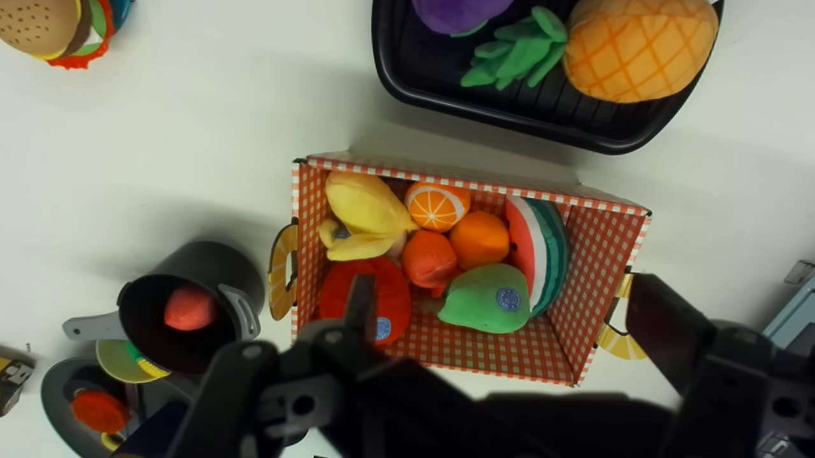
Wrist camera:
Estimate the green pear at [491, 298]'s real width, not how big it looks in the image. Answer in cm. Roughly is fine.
Somewhere near 7 cm.

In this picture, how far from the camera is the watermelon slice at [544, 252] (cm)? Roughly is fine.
Roughly 40 cm from the viewpoint.

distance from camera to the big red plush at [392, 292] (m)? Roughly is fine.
The depth is 0.39 m.

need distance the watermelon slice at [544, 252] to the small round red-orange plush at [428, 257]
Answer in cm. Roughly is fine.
Somewhere around 10 cm.

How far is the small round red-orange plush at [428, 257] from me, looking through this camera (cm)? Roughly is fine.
Maybe 40 cm.

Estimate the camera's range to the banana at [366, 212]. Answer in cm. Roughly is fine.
38 cm.

